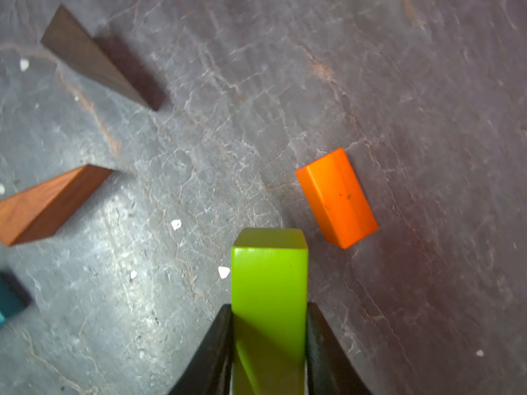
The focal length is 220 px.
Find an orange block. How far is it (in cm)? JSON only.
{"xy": [335, 198], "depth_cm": 15.0}
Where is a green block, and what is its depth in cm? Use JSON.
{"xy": [269, 270], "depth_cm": 8.4}
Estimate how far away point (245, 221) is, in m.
0.171
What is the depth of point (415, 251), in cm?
19.2
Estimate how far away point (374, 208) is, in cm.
18.7
